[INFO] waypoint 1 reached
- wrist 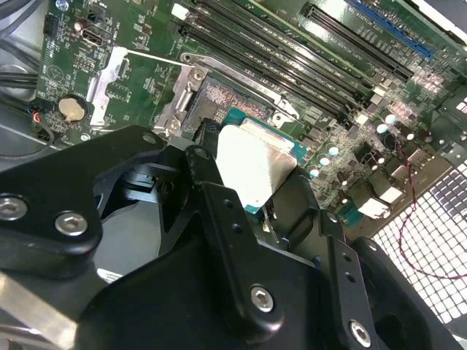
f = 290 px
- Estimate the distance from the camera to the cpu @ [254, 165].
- Its depth is about 0.145m.
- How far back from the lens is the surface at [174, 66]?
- It's 0.214m away.
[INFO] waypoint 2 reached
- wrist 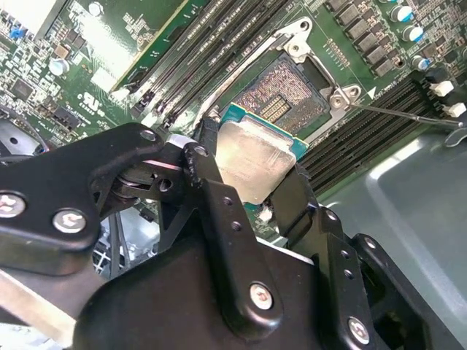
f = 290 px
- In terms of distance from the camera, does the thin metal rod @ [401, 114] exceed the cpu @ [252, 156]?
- yes
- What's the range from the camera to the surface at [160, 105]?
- That's 0.193m.
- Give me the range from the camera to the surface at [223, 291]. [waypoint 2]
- 0.062m from the camera.
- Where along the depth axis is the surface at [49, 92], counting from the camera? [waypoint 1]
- About 0.228m.
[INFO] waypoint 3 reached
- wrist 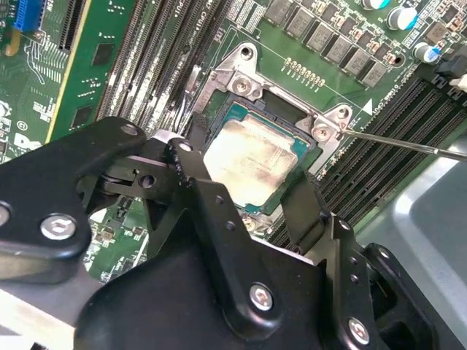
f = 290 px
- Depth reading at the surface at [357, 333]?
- Estimated at 0.066m.
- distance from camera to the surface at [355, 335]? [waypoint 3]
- Maybe 0.065m.
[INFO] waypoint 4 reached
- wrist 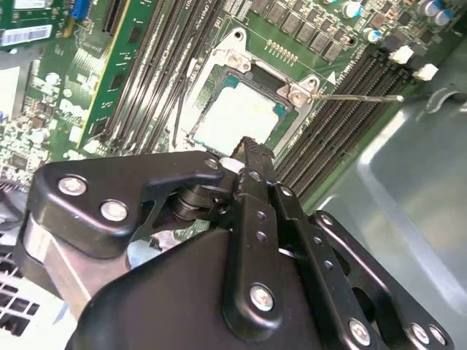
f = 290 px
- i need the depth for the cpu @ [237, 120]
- 0.194m.
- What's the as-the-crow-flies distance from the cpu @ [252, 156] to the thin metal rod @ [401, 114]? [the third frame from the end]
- ~0.121m
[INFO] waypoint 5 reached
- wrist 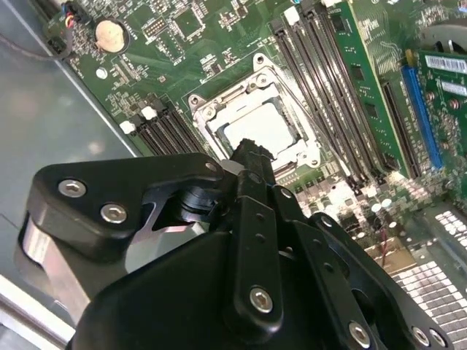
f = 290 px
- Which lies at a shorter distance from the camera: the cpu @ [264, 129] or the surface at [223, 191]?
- Going with the surface at [223, 191].
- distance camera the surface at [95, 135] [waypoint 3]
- 0.090m, roughly.
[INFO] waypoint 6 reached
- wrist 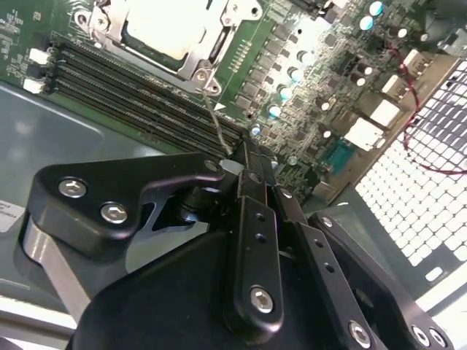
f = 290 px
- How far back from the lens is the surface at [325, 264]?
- Maybe 0.084m.
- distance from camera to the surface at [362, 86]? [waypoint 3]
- 0.137m, roughly.
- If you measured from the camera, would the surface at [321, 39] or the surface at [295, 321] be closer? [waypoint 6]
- Going with the surface at [295, 321].
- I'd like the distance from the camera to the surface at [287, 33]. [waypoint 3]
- That's 0.124m.
